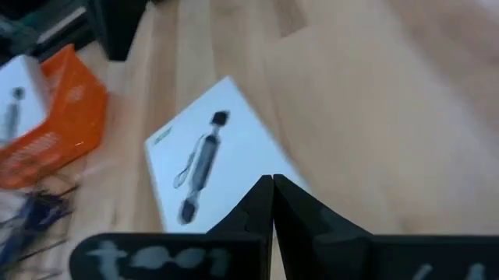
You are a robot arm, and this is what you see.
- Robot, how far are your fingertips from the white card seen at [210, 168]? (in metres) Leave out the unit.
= 0.056
